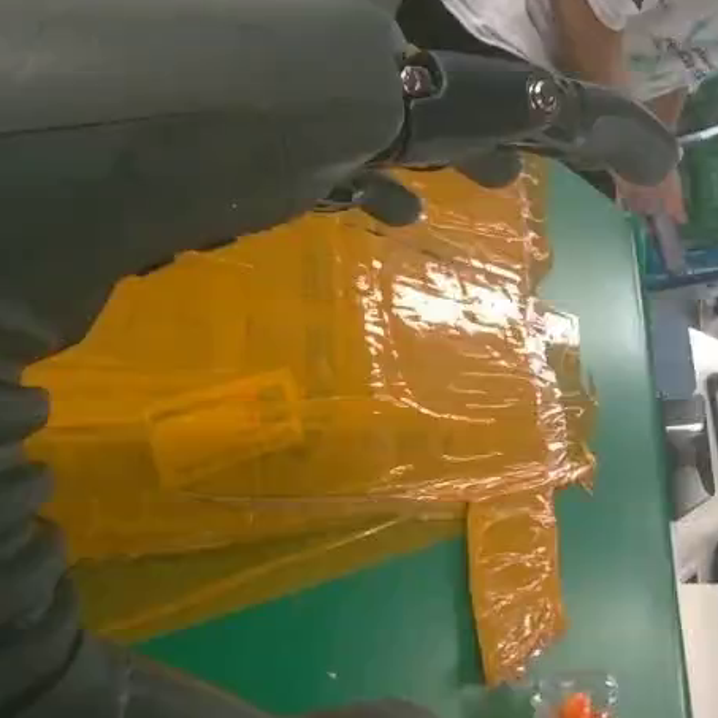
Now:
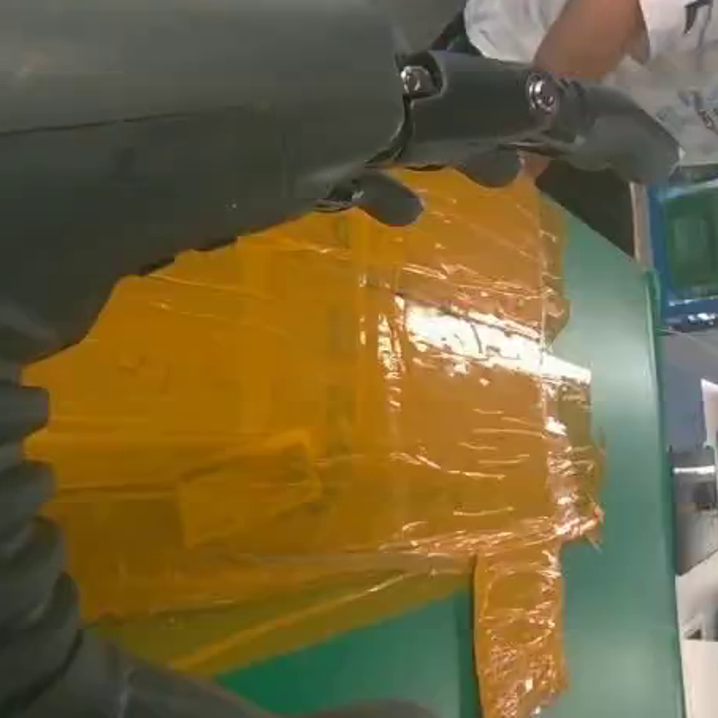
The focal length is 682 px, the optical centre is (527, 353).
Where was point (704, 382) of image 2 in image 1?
[692, 331]
